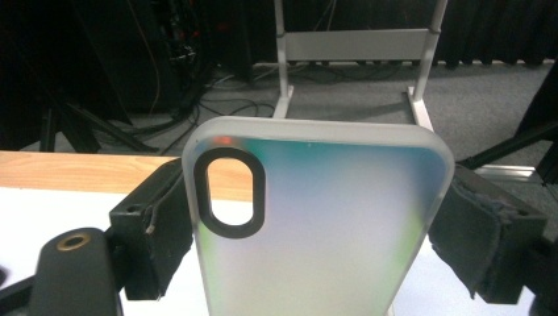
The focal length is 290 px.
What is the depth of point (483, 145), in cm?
133.9
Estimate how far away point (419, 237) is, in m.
0.079
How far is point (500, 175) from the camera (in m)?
1.231
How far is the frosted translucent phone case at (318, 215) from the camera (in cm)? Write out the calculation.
Physical size ~ 6.4 cm
Endpoints: (191, 215), (433, 215)
Size in the image = 433 - 191 = 242 px
Depth = focal length * physical size / size in the image = 290 * 6.4 / 242 = 7.7 cm
